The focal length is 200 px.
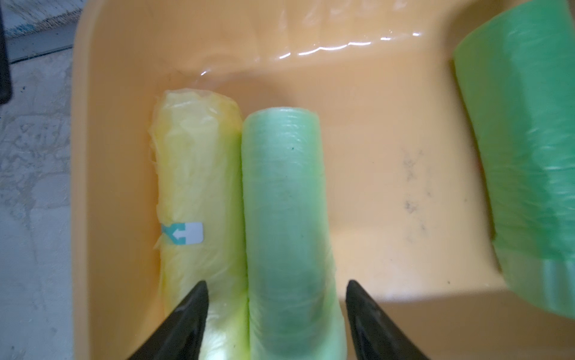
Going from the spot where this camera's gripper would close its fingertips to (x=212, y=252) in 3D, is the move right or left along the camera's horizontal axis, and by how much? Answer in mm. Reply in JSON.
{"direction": "left", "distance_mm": 32}

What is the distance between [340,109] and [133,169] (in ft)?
0.417

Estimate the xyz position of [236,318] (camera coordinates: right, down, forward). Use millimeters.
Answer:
(-21, 67, 101)

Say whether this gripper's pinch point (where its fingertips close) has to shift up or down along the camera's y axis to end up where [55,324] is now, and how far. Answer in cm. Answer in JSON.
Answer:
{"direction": "down", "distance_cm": 5.5}

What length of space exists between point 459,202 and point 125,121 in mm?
197

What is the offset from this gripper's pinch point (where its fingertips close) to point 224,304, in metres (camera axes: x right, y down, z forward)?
(-0.026, 0.009, 0.003)

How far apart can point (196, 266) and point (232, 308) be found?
2.7cm

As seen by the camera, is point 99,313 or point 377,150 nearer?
point 99,313

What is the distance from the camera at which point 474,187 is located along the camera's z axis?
0.409 feet

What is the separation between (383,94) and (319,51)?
0.165ft

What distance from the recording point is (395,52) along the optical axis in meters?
0.131

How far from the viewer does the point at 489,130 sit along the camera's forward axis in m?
0.111

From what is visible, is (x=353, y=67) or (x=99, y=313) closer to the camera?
(x=99, y=313)

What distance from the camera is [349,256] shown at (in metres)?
0.128

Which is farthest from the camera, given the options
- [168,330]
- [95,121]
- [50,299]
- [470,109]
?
[50,299]

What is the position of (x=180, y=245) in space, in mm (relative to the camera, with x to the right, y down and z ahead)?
(-48, 33, 99)

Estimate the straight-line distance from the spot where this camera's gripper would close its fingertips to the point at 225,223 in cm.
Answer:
3.9

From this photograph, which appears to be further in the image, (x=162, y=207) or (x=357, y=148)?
(x=357, y=148)

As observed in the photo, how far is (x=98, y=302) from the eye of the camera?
8.4cm

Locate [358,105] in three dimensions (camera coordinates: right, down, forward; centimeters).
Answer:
(5.3, -4.3, 13.3)

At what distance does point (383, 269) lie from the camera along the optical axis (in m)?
0.126

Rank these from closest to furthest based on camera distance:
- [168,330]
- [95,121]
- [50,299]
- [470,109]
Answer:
[168,330]
[95,121]
[470,109]
[50,299]

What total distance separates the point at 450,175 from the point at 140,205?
18.3cm

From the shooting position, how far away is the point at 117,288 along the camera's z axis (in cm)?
9.2

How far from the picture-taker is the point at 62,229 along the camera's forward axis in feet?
0.514

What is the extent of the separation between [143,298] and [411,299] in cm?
15.4

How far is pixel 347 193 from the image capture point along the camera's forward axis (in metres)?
0.131
